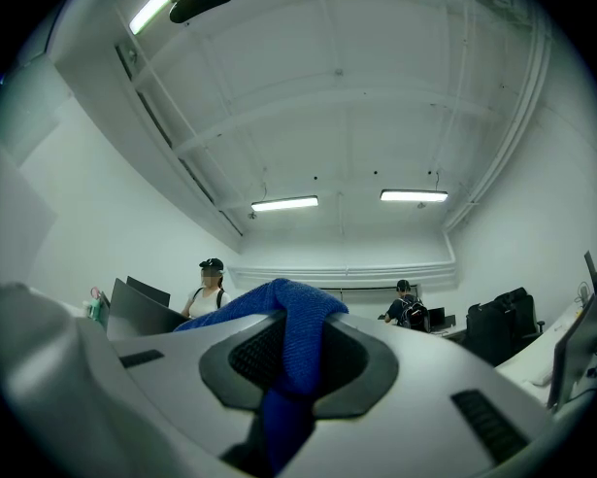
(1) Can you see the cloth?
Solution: yep
